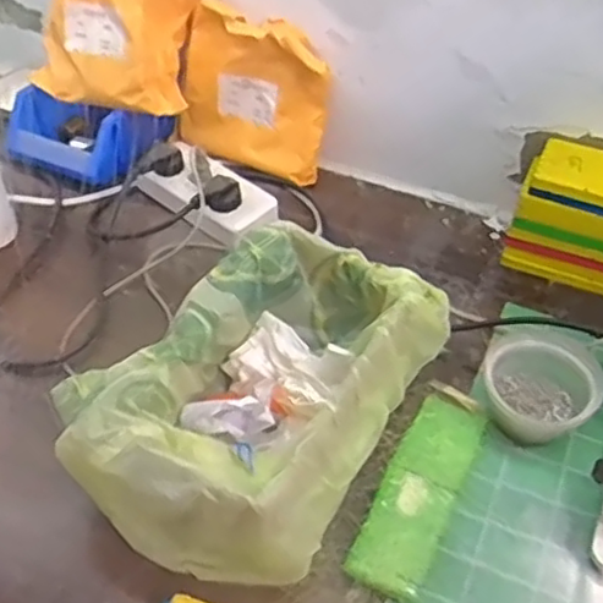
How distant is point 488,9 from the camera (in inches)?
28.09

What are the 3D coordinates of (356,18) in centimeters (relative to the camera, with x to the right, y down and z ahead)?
(5.6, -28.6, 79.2)

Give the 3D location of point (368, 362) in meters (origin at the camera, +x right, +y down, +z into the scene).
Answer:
(0.050, 0.046, 0.572)

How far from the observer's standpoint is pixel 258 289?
0.62 m

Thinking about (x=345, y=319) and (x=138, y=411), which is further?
(x=345, y=319)

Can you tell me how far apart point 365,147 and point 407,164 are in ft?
0.17

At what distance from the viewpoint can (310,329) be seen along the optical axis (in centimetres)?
67.3

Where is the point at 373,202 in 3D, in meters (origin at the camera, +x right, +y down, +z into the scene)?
(0.082, -0.112, 0.877)

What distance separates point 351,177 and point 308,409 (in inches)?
15.32

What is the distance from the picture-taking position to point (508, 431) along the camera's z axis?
2.072ft

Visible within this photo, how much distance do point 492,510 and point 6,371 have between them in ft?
1.39

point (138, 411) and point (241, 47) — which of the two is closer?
point (138, 411)

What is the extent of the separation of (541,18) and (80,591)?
2.020 ft

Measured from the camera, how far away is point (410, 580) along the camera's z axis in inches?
21.26

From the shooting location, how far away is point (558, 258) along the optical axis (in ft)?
2.47

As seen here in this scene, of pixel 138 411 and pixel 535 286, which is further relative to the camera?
pixel 535 286

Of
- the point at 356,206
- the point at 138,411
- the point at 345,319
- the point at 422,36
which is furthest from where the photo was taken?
the point at 356,206

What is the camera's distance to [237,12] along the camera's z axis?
2.763ft

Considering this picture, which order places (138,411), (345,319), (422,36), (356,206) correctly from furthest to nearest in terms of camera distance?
(356,206)
(422,36)
(345,319)
(138,411)

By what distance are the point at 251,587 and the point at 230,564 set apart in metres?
0.03

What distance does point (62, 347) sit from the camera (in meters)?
0.69

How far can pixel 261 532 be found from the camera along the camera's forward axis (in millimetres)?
495

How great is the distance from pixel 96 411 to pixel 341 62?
0.49 meters
